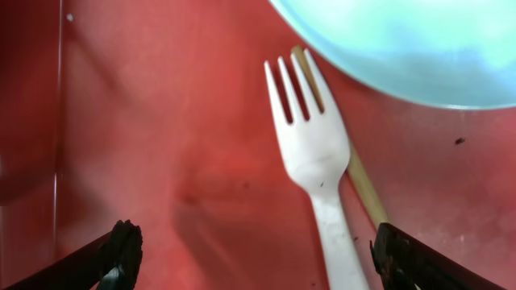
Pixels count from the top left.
fingertip-to-white fork @ (x=312, y=139) lateral offset	right 0.9 in
vertical aim offset for the white fork @ (x=312, y=139), gripper frame	up 1.1 in
fingertip plane to the white fork @ (x=312, y=139)	1.1 in
